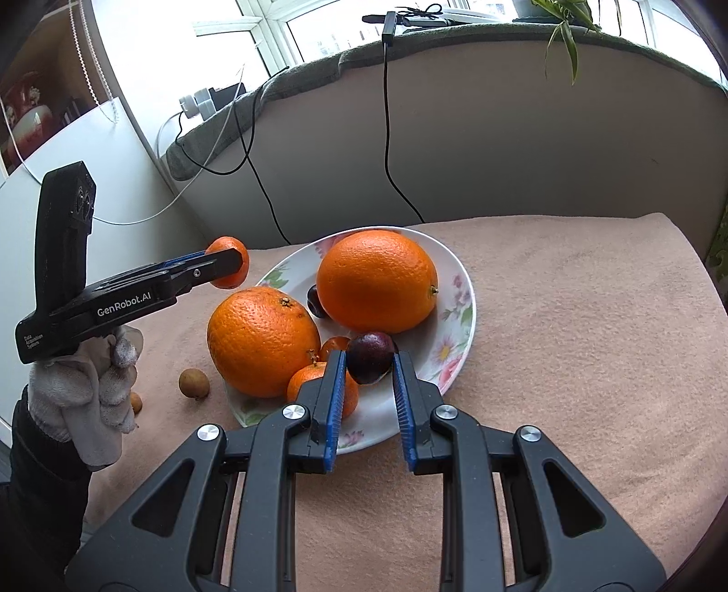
**Question:** If a sheet were pulled sideways across the picture so it covered the dark red fruit at column 370, row 354 before the round brown fruit at column 193, row 381, which side would it come from, left or right?
**Answer:** right

**Question:** If this shot were printed on clear film and looked at from the back, would the round brown fruit at column 193, row 381 appear on the right or left of the dark red fruit at column 370, row 354?
**Answer:** right

